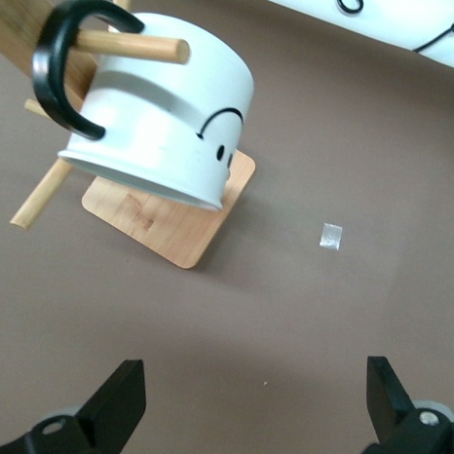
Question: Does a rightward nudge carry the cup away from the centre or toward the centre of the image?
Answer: toward the centre

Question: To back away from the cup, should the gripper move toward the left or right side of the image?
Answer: right

